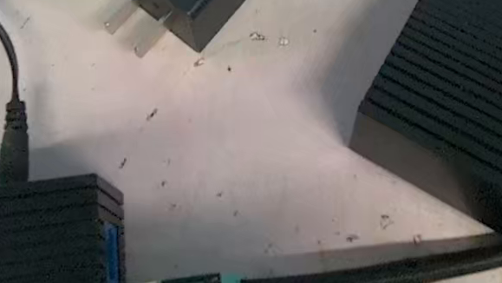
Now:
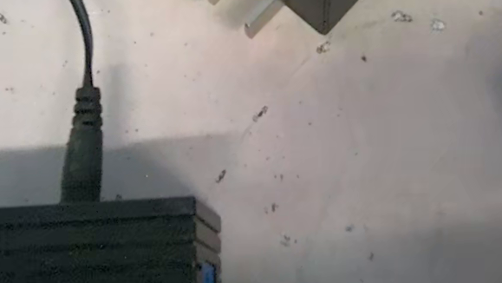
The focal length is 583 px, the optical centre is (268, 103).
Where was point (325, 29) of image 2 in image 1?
[199, 48]
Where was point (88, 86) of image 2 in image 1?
[16, 100]
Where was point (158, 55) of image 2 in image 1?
[71, 74]
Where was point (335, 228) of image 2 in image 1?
[208, 195]
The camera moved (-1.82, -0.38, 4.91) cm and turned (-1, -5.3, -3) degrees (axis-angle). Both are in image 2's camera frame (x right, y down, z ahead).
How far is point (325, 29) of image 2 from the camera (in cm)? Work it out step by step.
Same point in image 1: (199, 48)
Lens distortion: small
Without the rotation = (199, 48) rotated by (1, 5.3, 3) degrees = (256, 36)
Parallax in x = 256 - 325 = -69 px
Pixels from centre = 256 - 268 = -12 px
Depth = (focal length × move right - pixels from centre × move ahead) / parallax = (583 × (-1.82) - (-12) × 4.91) / (-69) = (-1061.06 - (-58.92)) / (-69) = -1002.14 / (-69) = 14.5 cm
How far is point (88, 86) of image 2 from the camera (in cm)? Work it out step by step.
Same point in image 1: (16, 100)
Lens distortion: small
Without the rotation = (16, 100) rotated by (1, 5.3, 3) degrees = (78, 79)
Parallax in x = 78 - 88 = -10 px
Pixels from centre = 78 - 268 = -190 px
Depth = (focal length × move right - pixels from centre × move ahead) / parallax = (583 × (-1.82) - (-190) × 4.91) / (-10) = (-1061.06 - (-932.9)) / (-10) = -128.16 / (-10) = 12.8 cm
